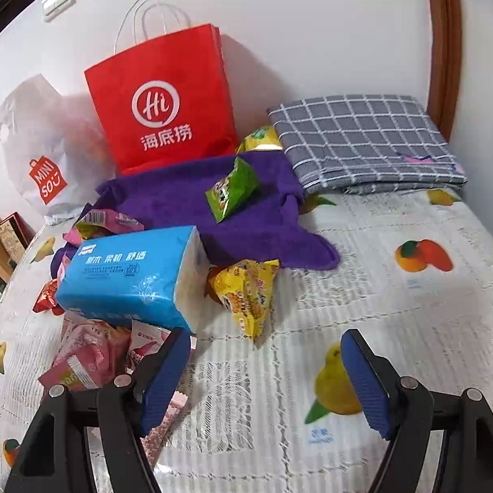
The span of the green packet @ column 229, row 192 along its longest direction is 0.081 m.
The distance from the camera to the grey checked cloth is 0.366 m.
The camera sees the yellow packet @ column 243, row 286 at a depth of 0.183 m.
